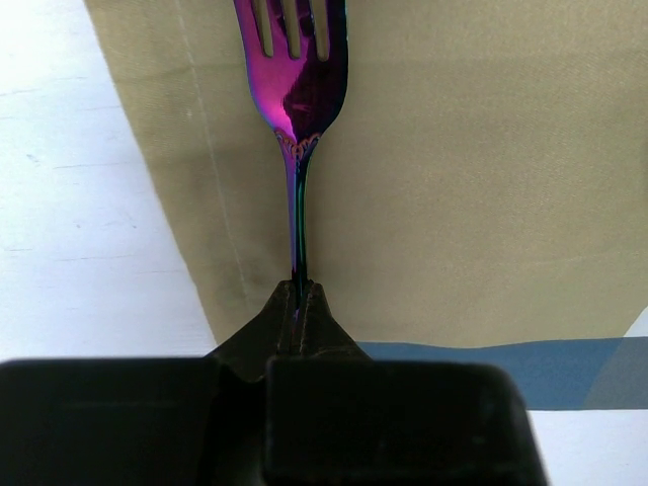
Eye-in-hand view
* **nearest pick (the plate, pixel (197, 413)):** Not in frame
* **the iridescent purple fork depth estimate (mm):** 102
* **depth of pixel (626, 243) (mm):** 141
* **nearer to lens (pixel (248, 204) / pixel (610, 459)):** pixel (248, 204)
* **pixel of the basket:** Not in the image
